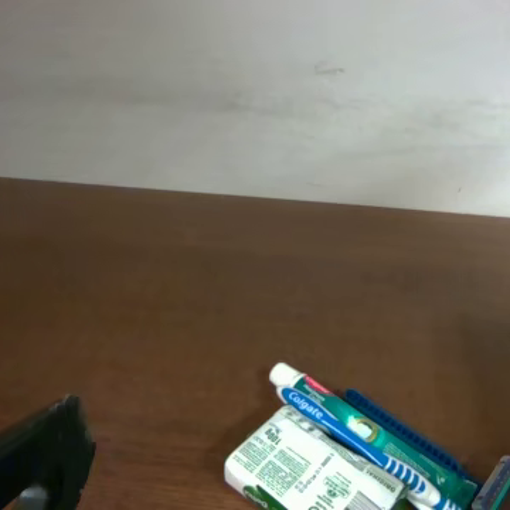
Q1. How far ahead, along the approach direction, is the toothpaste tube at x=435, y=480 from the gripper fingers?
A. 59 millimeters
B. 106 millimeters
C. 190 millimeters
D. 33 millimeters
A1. B

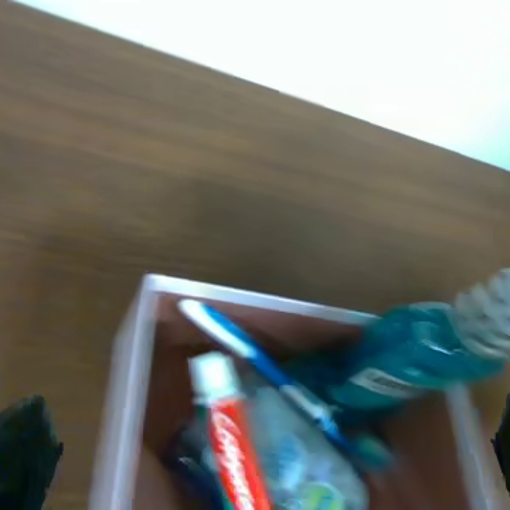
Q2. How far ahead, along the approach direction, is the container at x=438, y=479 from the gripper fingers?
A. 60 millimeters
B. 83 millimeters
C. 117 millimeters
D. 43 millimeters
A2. C

